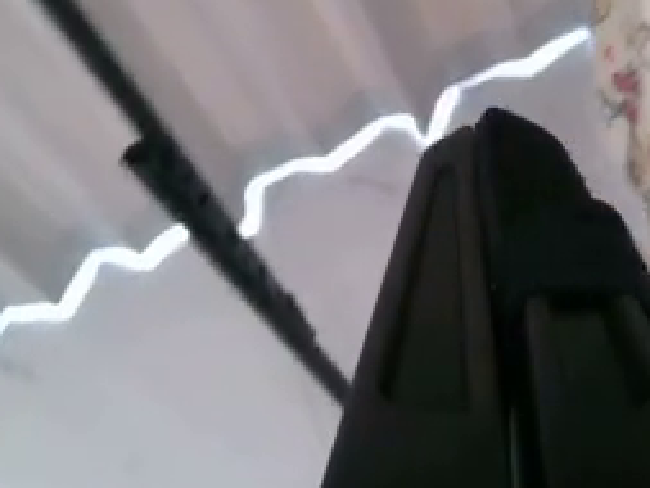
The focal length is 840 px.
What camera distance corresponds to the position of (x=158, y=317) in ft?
4.608

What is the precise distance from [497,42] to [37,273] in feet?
2.598

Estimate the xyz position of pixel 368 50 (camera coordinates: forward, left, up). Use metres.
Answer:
(1.163, -0.062, 0.275)

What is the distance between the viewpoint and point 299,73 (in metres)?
1.179

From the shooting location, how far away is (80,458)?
1.318 metres

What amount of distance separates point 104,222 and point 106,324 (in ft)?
0.679

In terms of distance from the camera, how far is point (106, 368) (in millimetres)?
1389

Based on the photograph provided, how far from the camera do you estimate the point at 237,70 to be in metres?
1.153

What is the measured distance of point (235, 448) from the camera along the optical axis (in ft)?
4.047

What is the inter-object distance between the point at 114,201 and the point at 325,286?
343 mm

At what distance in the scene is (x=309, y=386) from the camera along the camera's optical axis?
1.246 metres

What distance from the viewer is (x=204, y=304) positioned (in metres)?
1.388

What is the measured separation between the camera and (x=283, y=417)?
1.234 metres

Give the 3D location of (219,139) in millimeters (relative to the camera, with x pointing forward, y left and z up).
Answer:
(1244, 153, 155)

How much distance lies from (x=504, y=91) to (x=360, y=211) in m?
0.300

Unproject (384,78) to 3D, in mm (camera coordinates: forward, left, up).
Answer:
(1205, -87, 243)
